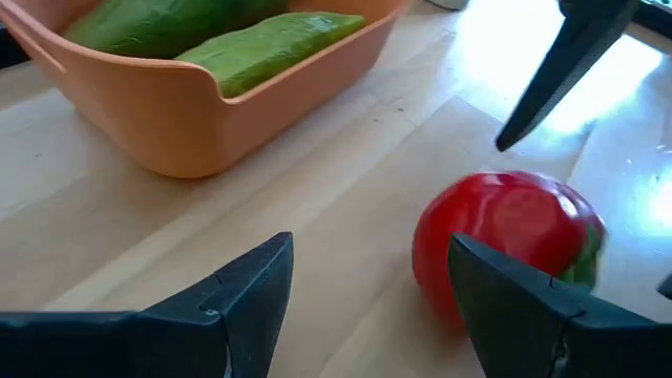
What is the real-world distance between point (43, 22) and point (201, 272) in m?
0.153

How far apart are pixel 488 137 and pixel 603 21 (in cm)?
11.8

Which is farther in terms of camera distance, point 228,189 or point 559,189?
point 228,189

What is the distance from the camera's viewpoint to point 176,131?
132mm

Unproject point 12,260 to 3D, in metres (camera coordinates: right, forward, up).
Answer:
(-0.131, 0.135, -0.027)

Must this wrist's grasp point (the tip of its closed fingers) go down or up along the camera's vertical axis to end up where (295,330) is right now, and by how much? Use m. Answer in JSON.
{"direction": "down", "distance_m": 0.037}

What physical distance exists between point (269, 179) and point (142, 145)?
61 mm

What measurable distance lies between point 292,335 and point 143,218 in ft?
0.283

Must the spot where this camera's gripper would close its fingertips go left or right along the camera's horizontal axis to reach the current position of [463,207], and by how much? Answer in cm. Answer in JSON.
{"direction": "right", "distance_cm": 3.5}

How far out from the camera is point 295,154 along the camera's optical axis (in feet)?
0.631

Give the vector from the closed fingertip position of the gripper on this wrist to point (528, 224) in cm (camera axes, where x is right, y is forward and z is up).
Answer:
(5.3, 0.2, 0.9)

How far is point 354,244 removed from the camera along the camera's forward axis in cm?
16.5

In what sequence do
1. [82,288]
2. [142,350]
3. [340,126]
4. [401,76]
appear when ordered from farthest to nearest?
1. [401,76]
2. [340,126]
3. [82,288]
4. [142,350]

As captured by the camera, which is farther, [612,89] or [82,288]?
[612,89]

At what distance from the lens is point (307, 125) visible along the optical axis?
0.208m

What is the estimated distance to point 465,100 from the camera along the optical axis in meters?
0.250

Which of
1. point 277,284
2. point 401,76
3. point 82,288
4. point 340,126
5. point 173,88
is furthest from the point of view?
point 401,76

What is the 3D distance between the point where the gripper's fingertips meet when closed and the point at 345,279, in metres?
0.049

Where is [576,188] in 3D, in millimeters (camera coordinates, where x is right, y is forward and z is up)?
(151, 214, 3)

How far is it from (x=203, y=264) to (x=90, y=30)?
0.135 metres

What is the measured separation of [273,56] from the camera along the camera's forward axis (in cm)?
17.0

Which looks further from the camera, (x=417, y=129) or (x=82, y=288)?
(x=417, y=129)

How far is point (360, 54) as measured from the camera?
0.660 ft

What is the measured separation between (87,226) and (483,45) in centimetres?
32.2

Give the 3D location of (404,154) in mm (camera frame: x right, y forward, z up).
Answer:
(40, 206, 23)

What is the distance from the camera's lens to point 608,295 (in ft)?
0.562

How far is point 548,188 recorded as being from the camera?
12.0 cm
